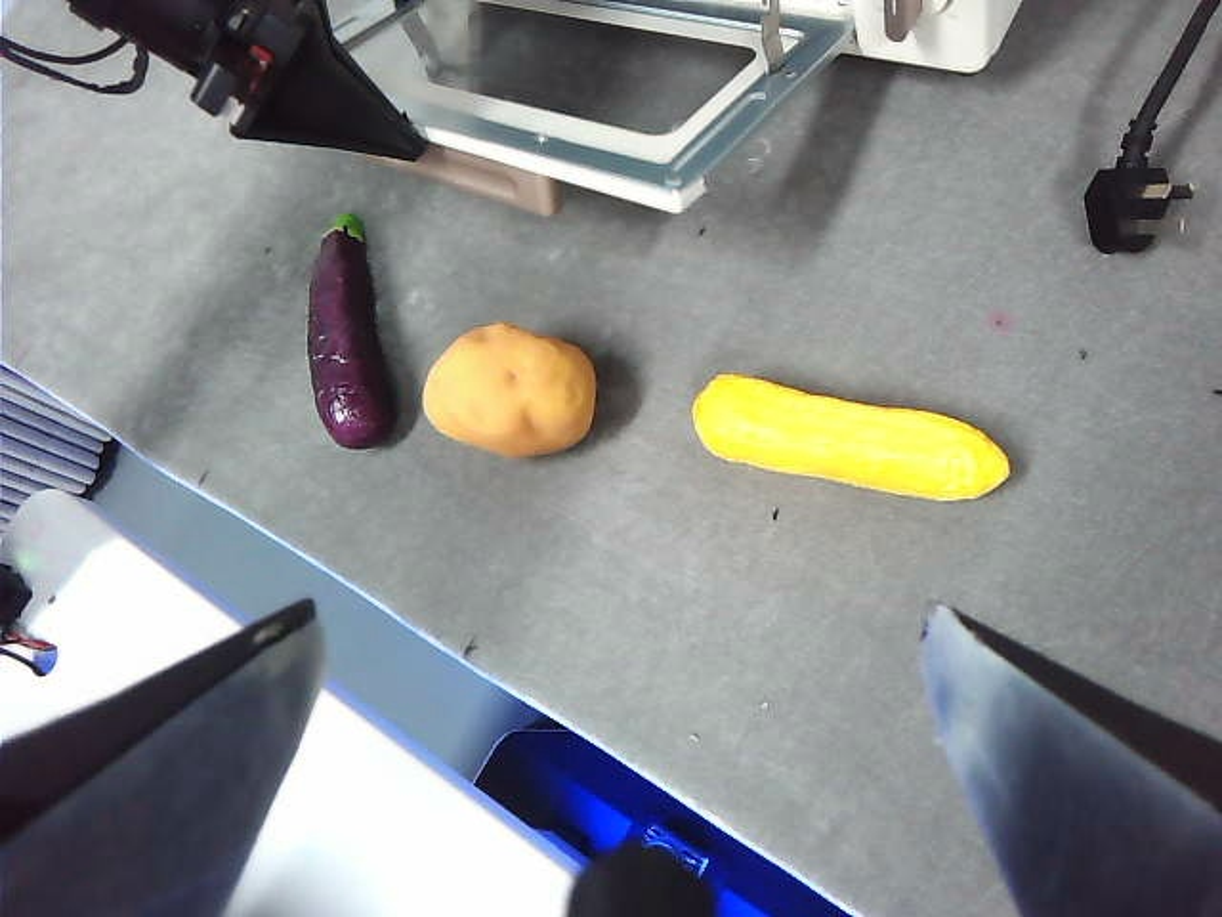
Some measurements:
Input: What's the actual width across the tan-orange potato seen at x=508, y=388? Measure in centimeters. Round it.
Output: 8 centimeters
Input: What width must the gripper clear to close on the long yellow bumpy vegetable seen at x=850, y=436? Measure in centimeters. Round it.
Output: 3 centimeters
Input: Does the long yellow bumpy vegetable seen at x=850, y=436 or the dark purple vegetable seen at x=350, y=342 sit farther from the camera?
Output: the dark purple vegetable
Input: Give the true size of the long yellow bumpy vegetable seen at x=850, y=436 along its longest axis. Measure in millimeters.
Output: 136 millimeters
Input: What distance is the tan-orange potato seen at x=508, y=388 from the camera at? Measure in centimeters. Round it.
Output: 40 centimeters
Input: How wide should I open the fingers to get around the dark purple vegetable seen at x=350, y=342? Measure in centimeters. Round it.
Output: 4 centimeters
